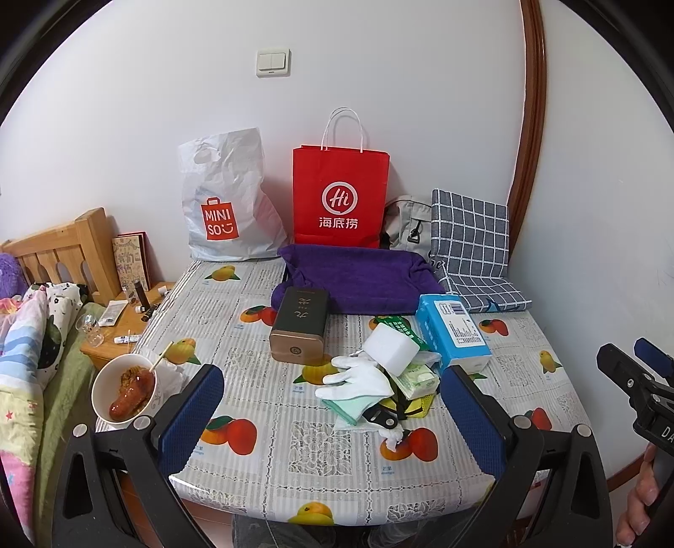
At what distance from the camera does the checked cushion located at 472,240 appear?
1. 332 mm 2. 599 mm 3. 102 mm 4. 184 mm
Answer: 2. 599 mm
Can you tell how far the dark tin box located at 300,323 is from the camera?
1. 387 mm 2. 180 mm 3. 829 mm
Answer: 1. 387 mm
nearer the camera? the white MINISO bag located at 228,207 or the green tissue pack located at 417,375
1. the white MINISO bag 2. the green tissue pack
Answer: 2. the green tissue pack
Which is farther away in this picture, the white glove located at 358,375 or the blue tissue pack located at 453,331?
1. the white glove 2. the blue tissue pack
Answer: 2. the blue tissue pack
